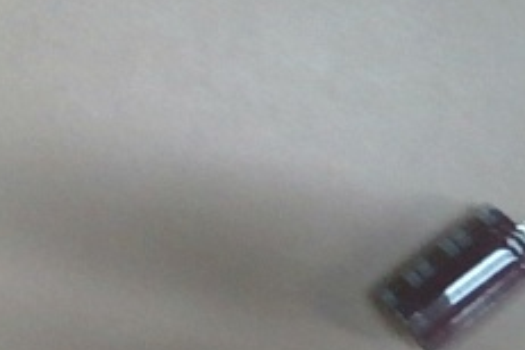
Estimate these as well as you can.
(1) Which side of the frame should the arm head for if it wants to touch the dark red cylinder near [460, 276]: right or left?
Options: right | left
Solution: right
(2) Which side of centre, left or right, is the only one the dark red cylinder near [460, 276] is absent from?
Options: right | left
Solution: left
